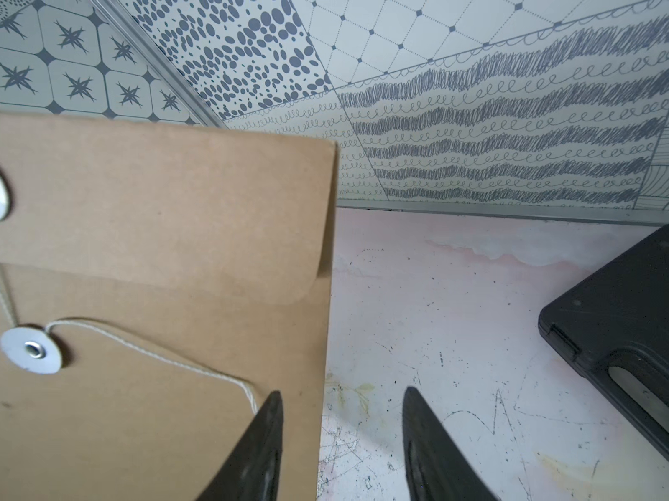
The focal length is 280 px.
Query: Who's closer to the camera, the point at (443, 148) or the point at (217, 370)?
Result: The point at (217, 370).
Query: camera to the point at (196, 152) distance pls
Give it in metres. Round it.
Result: 0.08 m.
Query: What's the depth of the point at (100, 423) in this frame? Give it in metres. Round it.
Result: 0.13 m.
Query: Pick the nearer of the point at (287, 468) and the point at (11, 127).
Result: The point at (11, 127).
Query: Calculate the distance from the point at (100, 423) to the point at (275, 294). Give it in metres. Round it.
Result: 0.12 m.
